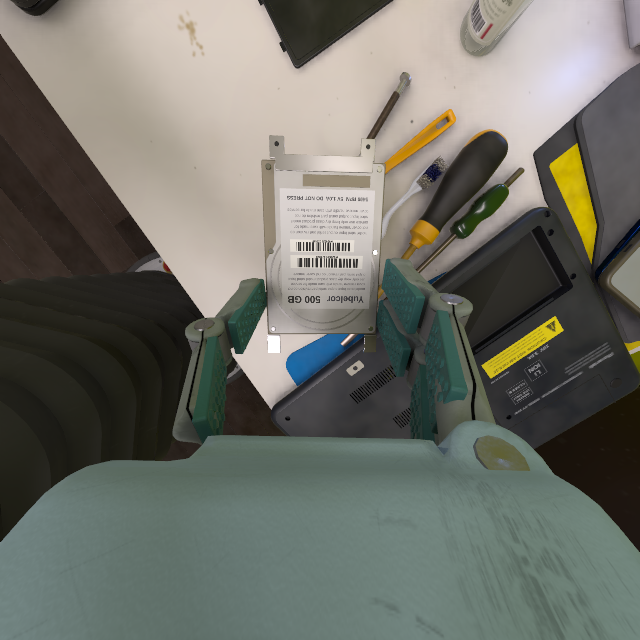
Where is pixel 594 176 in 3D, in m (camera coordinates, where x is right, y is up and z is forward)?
(0.263, 0.138, 0.224)

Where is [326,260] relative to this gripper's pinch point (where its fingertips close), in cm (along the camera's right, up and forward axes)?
(0.2, 2.7, 0.9)

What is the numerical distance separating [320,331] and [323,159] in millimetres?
98

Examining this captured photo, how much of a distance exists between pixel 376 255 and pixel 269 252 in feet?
0.209

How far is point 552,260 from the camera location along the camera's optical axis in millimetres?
237

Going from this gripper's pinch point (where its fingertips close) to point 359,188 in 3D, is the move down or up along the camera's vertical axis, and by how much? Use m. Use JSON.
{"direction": "up", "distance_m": 0.067}

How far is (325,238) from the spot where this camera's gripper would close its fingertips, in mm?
40

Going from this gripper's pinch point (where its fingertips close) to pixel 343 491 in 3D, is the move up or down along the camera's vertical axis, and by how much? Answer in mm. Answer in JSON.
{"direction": "down", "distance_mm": 32}

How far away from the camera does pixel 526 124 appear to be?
217 mm

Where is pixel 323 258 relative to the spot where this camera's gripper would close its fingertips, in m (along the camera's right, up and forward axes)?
(0.001, 0.028, 0.009)

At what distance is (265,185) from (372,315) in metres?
0.098

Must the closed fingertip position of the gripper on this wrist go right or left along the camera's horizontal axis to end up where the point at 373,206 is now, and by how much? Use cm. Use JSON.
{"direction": "right", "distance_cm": 2.9}

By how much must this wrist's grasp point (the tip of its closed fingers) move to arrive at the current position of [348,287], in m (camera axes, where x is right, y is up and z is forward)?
(0.016, 0.012, 0.013)

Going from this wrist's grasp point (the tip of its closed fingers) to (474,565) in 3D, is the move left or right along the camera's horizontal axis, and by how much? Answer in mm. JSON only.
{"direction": "right", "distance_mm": 16}

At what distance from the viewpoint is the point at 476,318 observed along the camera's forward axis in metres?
0.257

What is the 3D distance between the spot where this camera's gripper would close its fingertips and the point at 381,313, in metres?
0.037

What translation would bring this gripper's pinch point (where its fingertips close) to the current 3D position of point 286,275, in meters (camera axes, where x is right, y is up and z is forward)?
(-0.022, 0.019, 0.010)

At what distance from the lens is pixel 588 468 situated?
1.124 feet

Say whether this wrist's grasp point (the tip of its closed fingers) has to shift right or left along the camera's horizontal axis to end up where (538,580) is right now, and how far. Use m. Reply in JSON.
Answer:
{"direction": "right", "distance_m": 0.022}

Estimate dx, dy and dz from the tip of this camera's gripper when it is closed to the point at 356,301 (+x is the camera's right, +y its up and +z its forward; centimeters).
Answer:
(2.1, 0.3, 1.5)
